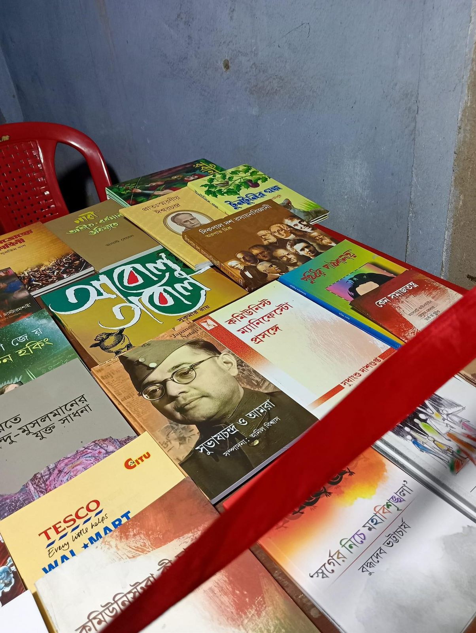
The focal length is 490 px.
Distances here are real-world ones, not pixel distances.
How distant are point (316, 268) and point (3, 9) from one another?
8.51ft

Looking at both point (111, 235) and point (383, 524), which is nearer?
point (383, 524)

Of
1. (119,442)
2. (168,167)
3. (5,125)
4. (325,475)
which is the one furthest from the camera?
(168,167)

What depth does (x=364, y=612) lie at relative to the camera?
1.70 ft

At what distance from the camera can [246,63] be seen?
54.6 inches

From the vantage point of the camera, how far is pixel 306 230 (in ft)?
3.66

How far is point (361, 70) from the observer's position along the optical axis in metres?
1.09

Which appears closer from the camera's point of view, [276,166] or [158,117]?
[276,166]

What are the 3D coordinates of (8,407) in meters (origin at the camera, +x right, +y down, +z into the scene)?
(-0.37, 0.15, 0.78)

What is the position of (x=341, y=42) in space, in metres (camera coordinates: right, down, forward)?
(0.24, -0.62, 1.10)

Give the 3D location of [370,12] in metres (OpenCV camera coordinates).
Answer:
(0.28, -0.64, 1.02)

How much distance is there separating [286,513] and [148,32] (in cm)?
183

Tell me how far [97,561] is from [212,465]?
7.1 inches

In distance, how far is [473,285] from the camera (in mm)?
1109

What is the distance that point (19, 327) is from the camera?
3.07 ft

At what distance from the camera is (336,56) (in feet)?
3.72

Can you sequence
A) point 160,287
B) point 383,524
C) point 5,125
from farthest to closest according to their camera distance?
1. point 5,125
2. point 160,287
3. point 383,524

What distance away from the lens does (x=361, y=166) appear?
1206 millimetres

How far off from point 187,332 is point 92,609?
1.52ft

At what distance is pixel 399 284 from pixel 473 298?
2.12 feet

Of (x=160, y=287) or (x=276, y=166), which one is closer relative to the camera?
(x=160, y=287)

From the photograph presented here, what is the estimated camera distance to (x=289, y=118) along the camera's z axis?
52.5 inches
